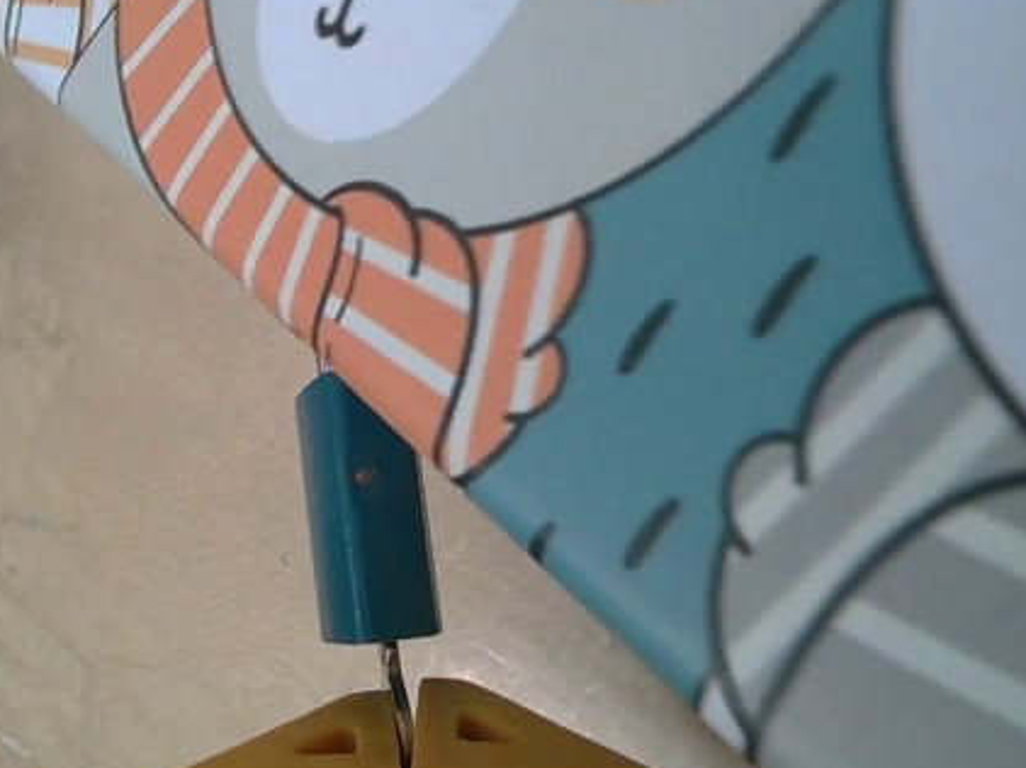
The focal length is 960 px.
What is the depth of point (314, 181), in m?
0.06
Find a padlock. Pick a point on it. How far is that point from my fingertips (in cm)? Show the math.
Where the fingertips would meet: at (412, 735), depth ≈ 9.4 cm
Padlock: at (368, 518), depth ≈ 8.4 cm
Ahead = object depth - fingertip depth = 8.4 - 9.4 = -1.0 cm
Right of the fingertips ≈ -0.4 cm
Down from the fingertips ≈ -2.3 cm
Total distance = √(ahead² + right² + down²) = √((-1.0)² + (-0.4)² + (-2.3)²) = 2.5 cm
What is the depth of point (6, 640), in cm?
21.0
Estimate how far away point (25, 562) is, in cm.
20.7
